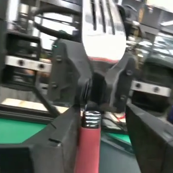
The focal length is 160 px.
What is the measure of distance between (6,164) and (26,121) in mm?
509

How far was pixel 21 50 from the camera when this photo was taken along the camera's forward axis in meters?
0.17

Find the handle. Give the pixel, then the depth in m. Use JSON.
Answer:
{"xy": [89, 144], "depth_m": 0.099}

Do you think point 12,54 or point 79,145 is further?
point 12,54

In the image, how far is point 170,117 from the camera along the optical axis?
319.4 centimetres

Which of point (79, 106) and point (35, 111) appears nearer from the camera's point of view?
point (79, 106)

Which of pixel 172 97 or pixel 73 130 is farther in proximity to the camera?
pixel 172 97

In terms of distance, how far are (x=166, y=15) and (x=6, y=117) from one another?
4.79m

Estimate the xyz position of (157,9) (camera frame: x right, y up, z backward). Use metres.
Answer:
(1.944, 2.115, -4.226)

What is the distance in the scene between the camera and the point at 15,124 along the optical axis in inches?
18.86

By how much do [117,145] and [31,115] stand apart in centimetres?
29.6

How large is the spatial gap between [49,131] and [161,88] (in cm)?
13.7

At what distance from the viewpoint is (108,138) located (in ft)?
1.63

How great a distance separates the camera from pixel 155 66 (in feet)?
0.54

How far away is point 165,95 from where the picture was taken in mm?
163

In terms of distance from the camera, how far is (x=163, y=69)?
0.536 ft

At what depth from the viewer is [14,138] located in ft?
1.36

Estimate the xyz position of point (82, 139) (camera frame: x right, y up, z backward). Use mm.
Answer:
(-3, -33, -99)
